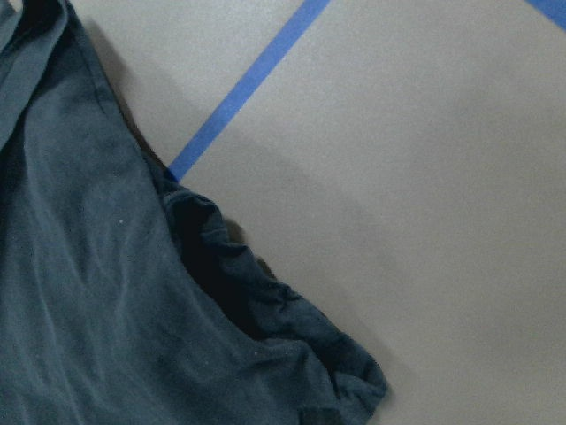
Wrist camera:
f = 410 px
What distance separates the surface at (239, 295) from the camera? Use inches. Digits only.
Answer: 7.7
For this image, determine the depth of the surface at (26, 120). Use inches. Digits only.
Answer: 8.2
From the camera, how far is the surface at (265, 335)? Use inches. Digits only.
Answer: 7.7
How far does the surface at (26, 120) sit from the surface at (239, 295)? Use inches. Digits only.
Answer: 5.5
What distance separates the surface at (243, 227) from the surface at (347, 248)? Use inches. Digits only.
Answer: 2.1
